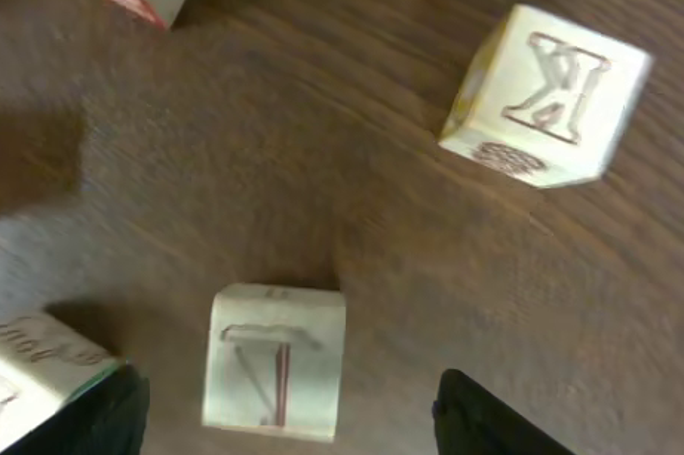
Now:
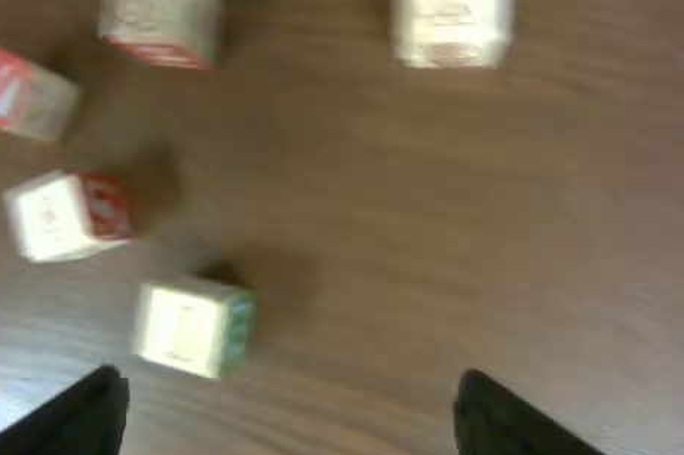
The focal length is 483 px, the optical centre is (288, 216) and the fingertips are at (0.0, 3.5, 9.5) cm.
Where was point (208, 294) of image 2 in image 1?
[43, 364]
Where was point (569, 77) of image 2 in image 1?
[625, 242]
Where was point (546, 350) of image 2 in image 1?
out of view
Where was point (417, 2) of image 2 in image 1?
[499, 73]
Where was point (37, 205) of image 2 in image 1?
out of view
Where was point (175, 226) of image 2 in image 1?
[43, 228]
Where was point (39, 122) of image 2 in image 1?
out of view
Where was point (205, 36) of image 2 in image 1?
out of view
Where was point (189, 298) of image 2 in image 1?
[5, 366]
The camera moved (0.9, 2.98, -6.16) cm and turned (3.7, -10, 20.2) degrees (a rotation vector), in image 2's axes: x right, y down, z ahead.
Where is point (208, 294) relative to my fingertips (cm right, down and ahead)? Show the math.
In image 1: (43, 364)
Lens distortion: small
Corrected for the turn = (43, 364) rotated by (-3.7, 10, -20.2) degrees = (202, 448)
Parallax in y = 448 − 294 = 154 px
Pixels from centre = 448 − 216 = 232 px
Depth = (focal length × move down − pixels from centre × move ahead) ÷ parallax = (483 × 2.98 − 232 × (-6.16)) ÷ 154 = (1439.34 − (-1429.12)) ÷ 154 = 2868.46 ÷ 154 = 18.6 cm
Right of the camera = (x − centre x) × depth ÷ focal length = (208 − 288) × 18.6 ÷ 483 = -3.1 cm
Down from the camera = (y − centre y) × depth ÷ focal length = (294 − 216) × 18.6 ÷ 483 = 3.0 cm
Offset = (right, down, depth) − fingertips = (-3.1, 3.0, 18.6) − (0.0, 3.5, 9.5) = (-3.1, -0.5, 9.1) cm
Is that point where the fingertips would close? no
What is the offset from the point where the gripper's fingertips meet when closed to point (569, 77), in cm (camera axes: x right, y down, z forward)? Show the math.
In image 1: (625, 242)
Lens distortion: small
Corrected for the turn = (625, 242) rotated by (-3.7, 10, -20.2) degrees = (758, 127)
Parallax in x = 758 − 569 = 189 px
Pixels from centre = 758 − 288 = 470 px
Depth = (focal length × move right − pixels from centre × move ahead) ÷ parallax = (483 × 0.9 − 470 × (-6.16)) ÷ 189 = (434.7 − (-2895.2)) ÷ 189 = 3329.9 ÷ 189 = 17.6 cm
Right of the camera = (x − centre x) × depth ÷ focal length = (569 − 288) × 17.6 ÷ 483 = 10.2 cm
Down from the camera = (y − centre y) × depth ÷ focal length = (77 − 216) × 17.6 ÷ 483 = -5.1 cm
Offset = (right, down, depth) − fingertips = (10.2, -5.1, 17.6) − (0.0, 3.5, 9.5) = (10.2, -8.6, 8.1) cm
Is that point where the fingertips would close? no
